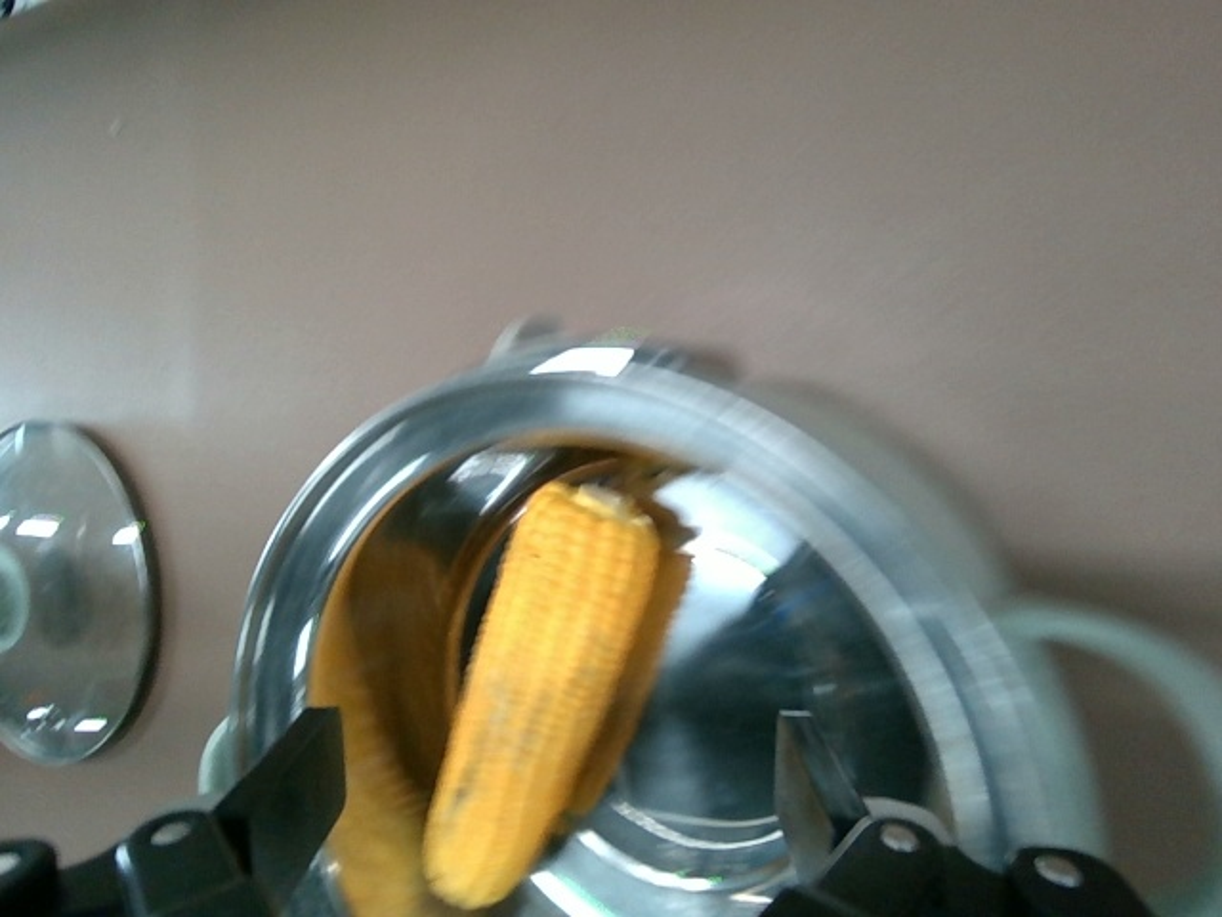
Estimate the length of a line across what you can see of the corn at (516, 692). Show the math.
Actual size ≈ 4.7 cm
Opposite edges: (466, 676), (604, 722)
Size in pixels = sqrt((604 - 466)^2 + (722 - 676)^2) = 145 px
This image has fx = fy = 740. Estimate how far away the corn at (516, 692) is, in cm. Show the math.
Distance from the camera = focal length * actual size / size in pixels = 740 * 4.7 / 145 = 24.0 cm
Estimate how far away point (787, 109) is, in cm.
29.6
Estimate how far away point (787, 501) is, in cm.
16.6
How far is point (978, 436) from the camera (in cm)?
26.6
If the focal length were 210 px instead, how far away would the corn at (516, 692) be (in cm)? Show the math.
Distance from the camera = focal length * actual size / size in pixels = 210 * 4.7 / 145 = 6.8 cm
